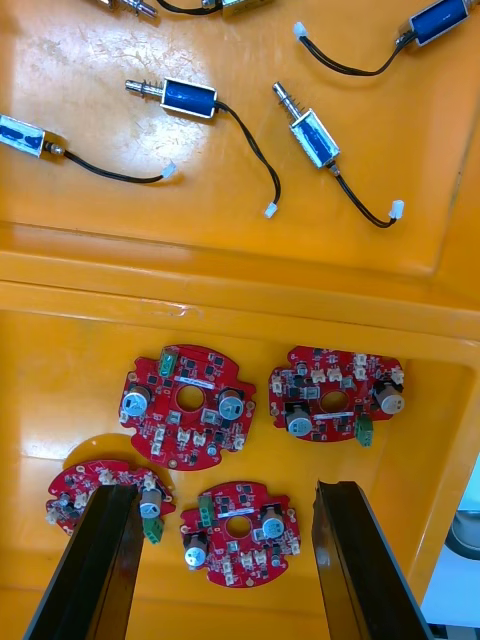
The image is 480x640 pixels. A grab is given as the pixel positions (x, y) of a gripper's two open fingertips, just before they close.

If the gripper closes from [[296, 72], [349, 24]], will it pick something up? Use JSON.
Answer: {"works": false, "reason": "misses"}

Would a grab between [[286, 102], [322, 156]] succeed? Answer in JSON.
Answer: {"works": false, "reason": "too_narrow"}

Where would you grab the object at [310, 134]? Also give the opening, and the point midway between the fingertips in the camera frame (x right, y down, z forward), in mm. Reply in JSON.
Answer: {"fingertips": [[275, 146], [326, 104]], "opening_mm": 37, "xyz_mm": [41, -108, 229]}

